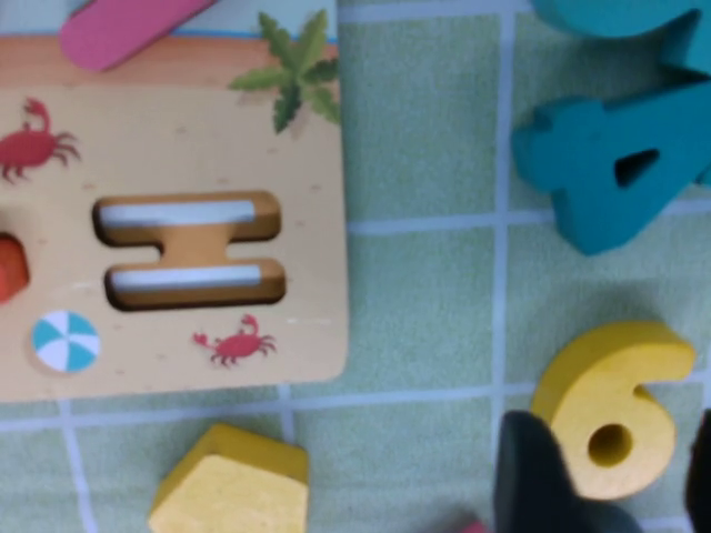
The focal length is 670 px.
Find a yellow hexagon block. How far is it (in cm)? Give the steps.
Location: (240, 482)
Edge pixels: (167, 478), (307, 478)
Size in the image = 307 - 167 = 140 px
Actual size ≈ 3.1 cm
Depth = focal length × actual size / size in the image = 670 × 3.1 / 140 = 14.8 cm
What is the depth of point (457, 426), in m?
0.152
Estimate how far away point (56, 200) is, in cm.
12.4
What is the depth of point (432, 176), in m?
0.131
